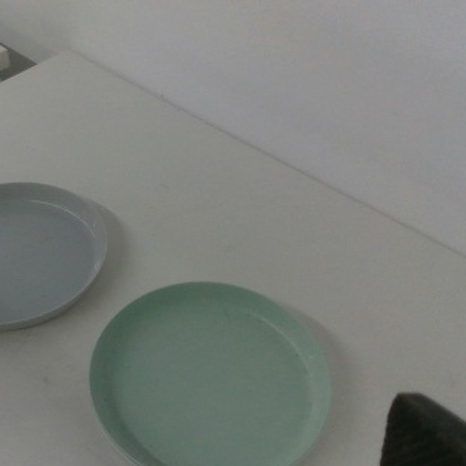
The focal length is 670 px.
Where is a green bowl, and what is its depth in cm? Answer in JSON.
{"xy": [211, 385], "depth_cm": 53.6}
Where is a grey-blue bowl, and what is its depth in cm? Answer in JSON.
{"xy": [8, 257], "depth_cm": 63.2}
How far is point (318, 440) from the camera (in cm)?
50.6
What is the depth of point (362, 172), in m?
0.659
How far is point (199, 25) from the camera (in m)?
0.707
